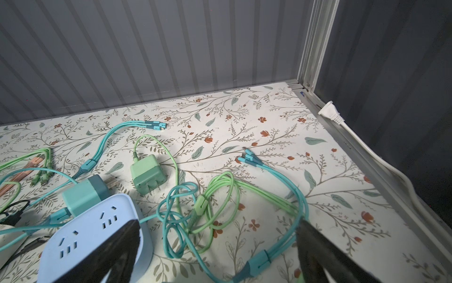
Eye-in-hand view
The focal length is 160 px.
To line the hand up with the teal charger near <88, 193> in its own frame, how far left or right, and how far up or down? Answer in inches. Shift 6.9in to the left and 2.9in down.
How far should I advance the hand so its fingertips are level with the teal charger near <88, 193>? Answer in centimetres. Still 10.2cm.
